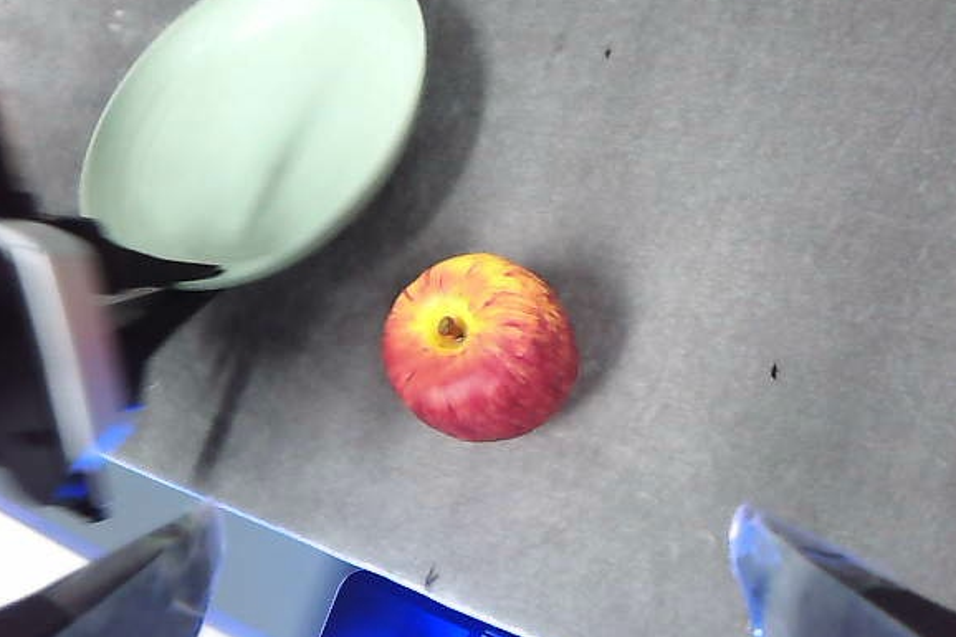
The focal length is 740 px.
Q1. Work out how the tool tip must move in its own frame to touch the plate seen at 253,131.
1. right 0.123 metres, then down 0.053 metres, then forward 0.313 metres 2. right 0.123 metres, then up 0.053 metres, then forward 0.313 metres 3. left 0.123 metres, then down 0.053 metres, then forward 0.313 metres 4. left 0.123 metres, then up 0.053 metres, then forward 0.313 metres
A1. 4. left 0.123 metres, then up 0.053 metres, then forward 0.313 metres

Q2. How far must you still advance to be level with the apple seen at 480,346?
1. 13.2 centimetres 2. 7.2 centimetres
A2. 1. 13.2 centimetres

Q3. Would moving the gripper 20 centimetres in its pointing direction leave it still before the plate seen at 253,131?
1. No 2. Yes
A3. 2. Yes

